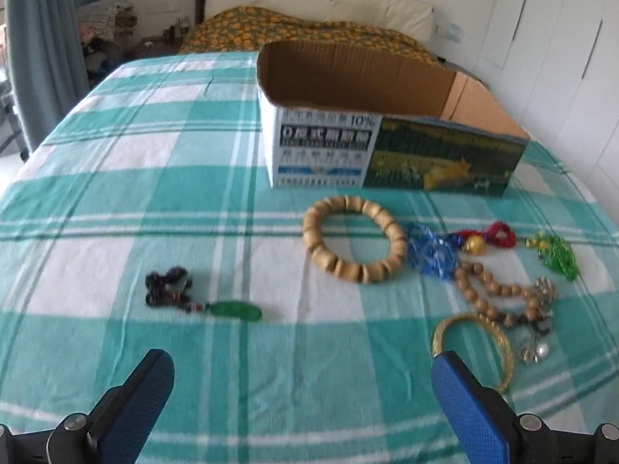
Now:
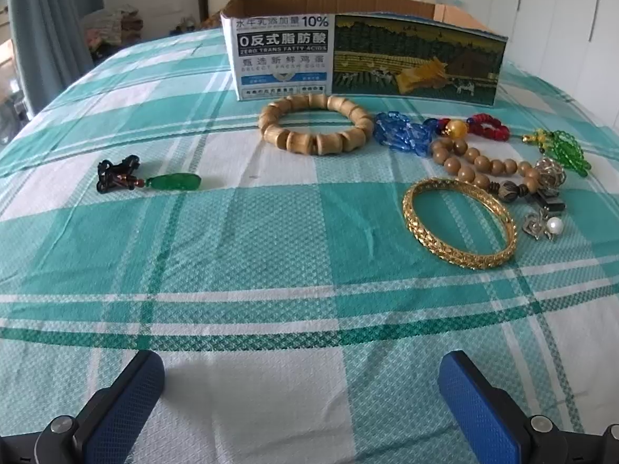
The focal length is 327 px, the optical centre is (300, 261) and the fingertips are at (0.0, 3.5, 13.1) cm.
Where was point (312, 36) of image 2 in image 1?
[356, 135]
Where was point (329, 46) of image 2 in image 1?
[369, 146]
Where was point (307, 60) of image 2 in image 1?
[346, 157]
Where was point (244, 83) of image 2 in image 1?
[281, 172]
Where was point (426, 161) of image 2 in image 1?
[449, 286]
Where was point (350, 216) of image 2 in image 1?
[393, 359]
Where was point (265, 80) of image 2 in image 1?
[302, 171]
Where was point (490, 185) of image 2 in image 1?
[499, 316]
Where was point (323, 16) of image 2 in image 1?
[371, 116]
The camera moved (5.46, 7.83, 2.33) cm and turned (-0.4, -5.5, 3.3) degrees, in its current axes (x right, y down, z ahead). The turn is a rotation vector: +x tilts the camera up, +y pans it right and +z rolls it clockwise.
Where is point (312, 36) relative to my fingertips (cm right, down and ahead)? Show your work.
Same point in image 1: (356, 135)
Lens distortion: too large to triangulate
Depth by eye ≈ 22.5 cm
Right of the camera ≈ 1.0 cm
Down from the camera ≈ -18.8 cm
Offset = (right, down, depth) - fingertips = (1.0, -18.8, 22.5) - (0.0, 3.5, 13.1) = (1.0, -22.3, 9.4) cm
Between the fingers? no
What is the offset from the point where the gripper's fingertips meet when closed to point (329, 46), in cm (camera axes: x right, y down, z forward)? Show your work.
Same point in image 1: (369, 146)
Lens distortion: too large to triangulate
Depth by eye ≈ 23.4 cm
Right of the camera ≈ 2.5 cm
Down from the camera ≈ -18.3 cm
Offset = (right, down, depth) - fingertips = (2.5, -18.3, 23.4) - (0.0, 3.5, 13.1) = (2.5, -21.8, 10.3) cm
Between the fingers? no
